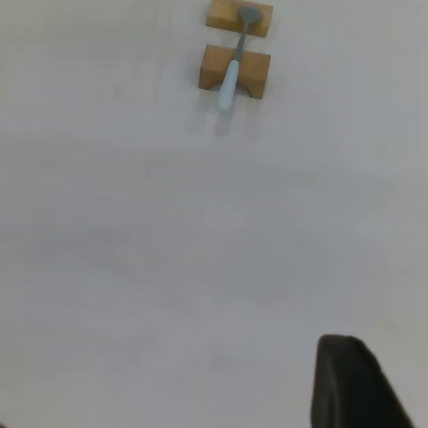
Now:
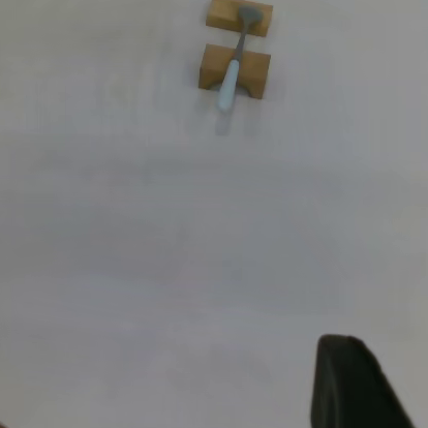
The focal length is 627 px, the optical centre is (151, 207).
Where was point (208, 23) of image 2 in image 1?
[208, 23]
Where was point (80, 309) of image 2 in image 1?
[80, 309]
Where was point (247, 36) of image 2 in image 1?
[247, 37]
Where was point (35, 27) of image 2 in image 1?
[35, 28]
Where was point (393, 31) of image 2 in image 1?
[393, 31]
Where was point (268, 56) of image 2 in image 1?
[268, 56]
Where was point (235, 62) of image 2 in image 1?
[235, 62]
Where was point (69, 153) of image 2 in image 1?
[69, 153]
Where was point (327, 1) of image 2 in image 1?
[326, 2]
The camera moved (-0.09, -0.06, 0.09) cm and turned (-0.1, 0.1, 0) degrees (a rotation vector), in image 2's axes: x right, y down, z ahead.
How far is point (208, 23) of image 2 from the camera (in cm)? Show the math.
Same point in image 1: (208, 23)
Lens distortion: small
Corrected for the turn = (208, 23) rotated by (0.1, -0.1, 0) degrees = (207, 22)
Shift in x = 207 - 208 = -1 px, too small to triangulate
Depth by eye ~ 61.7 cm
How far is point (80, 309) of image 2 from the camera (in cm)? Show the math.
Same point in image 1: (80, 309)
Lens distortion: small
Corrected for the turn = (80, 309) rotated by (0.1, -0.1, 0) degrees = (79, 308)
Shift in x = 79 - 80 = -1 px, too small to triangulate
Depth by eye ~ 47.7 cm
